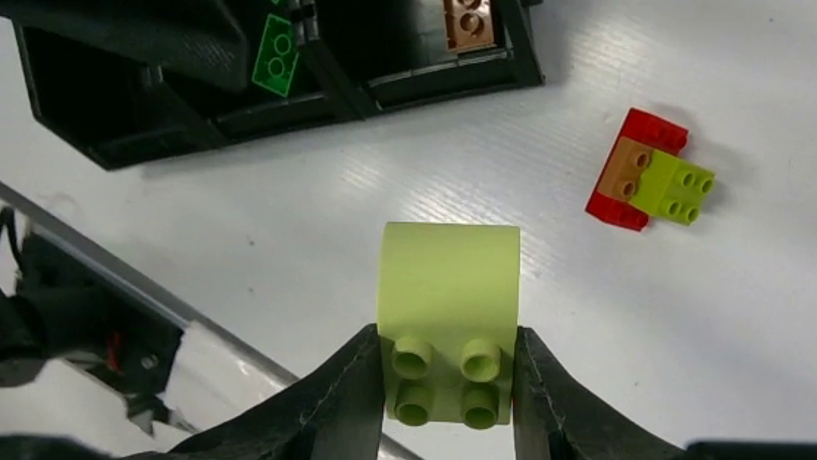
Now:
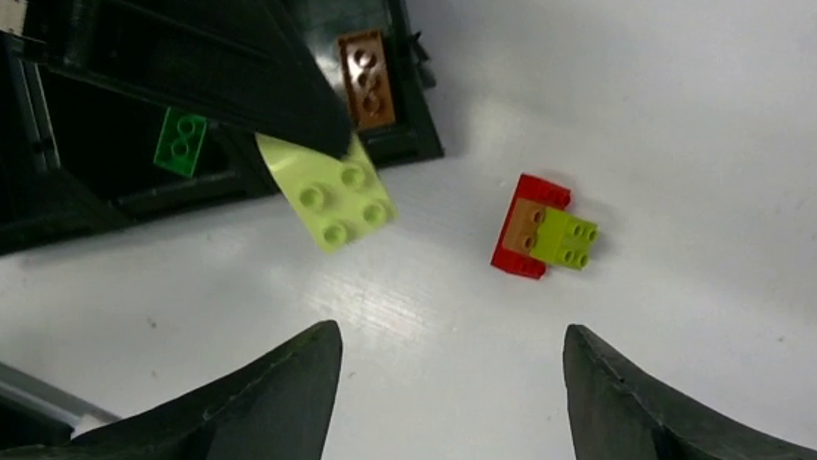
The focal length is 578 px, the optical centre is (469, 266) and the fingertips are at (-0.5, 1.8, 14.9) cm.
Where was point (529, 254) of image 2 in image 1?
[629, 202]
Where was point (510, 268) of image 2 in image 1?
[607, 216]
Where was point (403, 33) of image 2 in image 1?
out of view
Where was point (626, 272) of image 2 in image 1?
[745, 231]
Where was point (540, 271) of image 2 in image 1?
[641, 222]
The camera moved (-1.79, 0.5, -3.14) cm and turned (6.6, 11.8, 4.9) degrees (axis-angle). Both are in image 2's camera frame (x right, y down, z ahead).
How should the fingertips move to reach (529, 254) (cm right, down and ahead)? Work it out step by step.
Match in image 1: (629, 202)
Lens distortion: small
Without the rotation = (629, 202) rotated by (-6.6, -11.8, -4.9) degrees = (503, 262)
Shift in x = 503 - 529 = -26 px
Pixels from centre = 503 - 469 = 34 px
Depth = (focal length × move right - pixels from centre × move ahead) / shift = (578 × (-1.79) - 34 × (-3.14)) / (-26) = (-1034.62 - (-106.76)) / (-26) = -927.86 / (-26) = 35.7 cm
Right of the camera = (x - centre x) × depth / focal length = (529 - 469) × 35.7 / 578 = 3.7 cm
Down from the camera = (y - centre y) × depth / focal length = (254 - 266) × 35.7 / 578 = -0.7 cm
From the fingertips = (right, down, depth) - fingertips = (3.7, -0.7, 35.7) - (-0.5, 1.8, 14.9) = (4.2, -2.5, 20.8) cm
Between the fingers? no
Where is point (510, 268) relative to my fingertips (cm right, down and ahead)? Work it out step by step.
Match in image 1: (607, 216)
Lens distortion: small
Without the rotation = (607, 216) rotated by (-6.6, -11.8, -4.9) degrees = (483, 277)
Shift in x = 483 - 510 = -27 px
Pixels from centre = 483 - 469 = 14 px
Depth = (focal length × move right - pixels from centre × move ahead) / shift = (578 × (-1.79) - 14 × (-3.14)) / (-27) = (-1034.62 - (-43.96)) / (-27) = -990.66 / (-27) = 36.7 cm
Right of the camera = (x - centre x) × depth / focal length = (510 - 469) × 36.7 / 578 = 2.6 cm
Down from the camera = (y - centre y) × depth / focal length = (268 - 266) × 36.7 / 578 = 0.1 cm
From the fingertips = (right, down, depth) - fingertips = (2.6, 0.1, 36.7) - (-0.5, 1.8, 14.9) = (3.1, -1.7, 21.8) cm
Between the fingers? no
